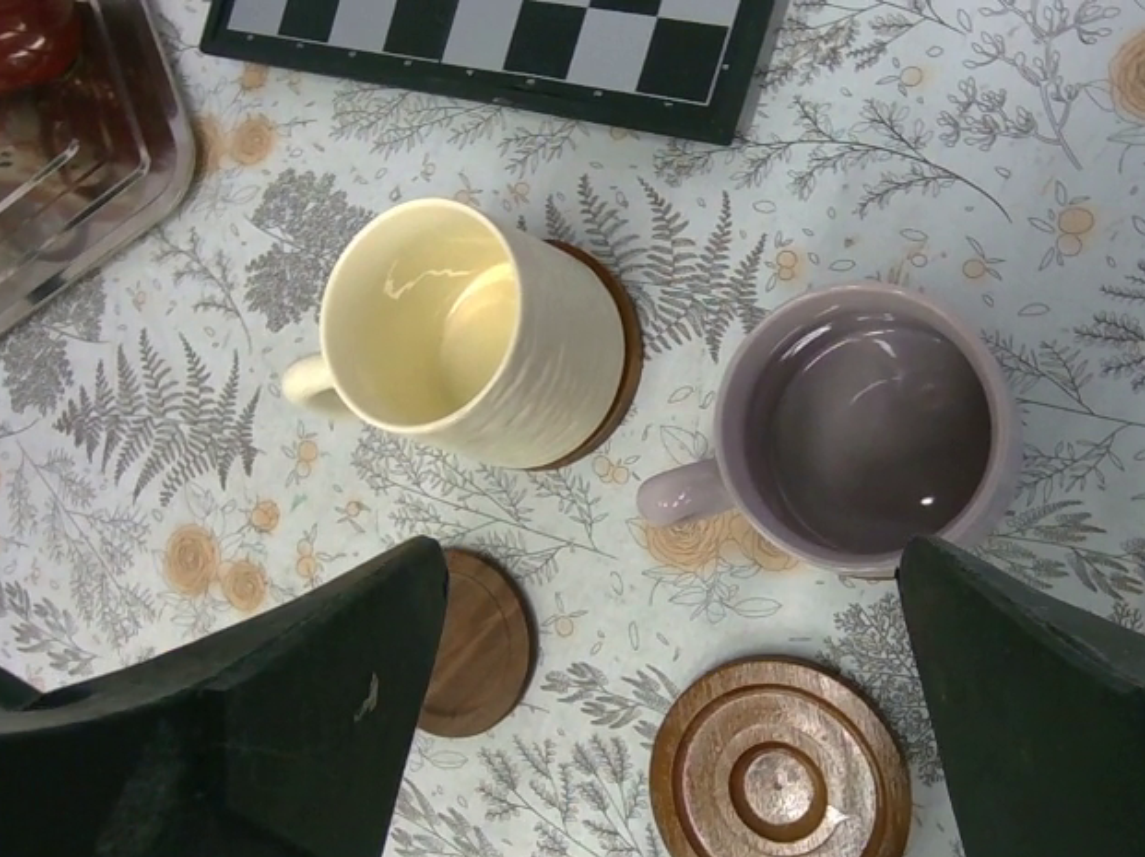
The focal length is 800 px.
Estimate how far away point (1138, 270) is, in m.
0.311
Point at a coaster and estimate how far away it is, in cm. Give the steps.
Pixel: (780, 793)
Endpoints: (651, 771), (906, 771)
Size in pixels = 906 - 651 = 255 px
True size ≈ 10.7 cm
Distance from the camera = focal length × true size / size in pixels = 800 × 10.7 / 255 = 33.6 cm
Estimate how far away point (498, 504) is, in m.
0.388
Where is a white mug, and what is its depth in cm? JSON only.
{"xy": [471, 358], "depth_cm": 37.5}
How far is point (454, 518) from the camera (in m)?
0.395
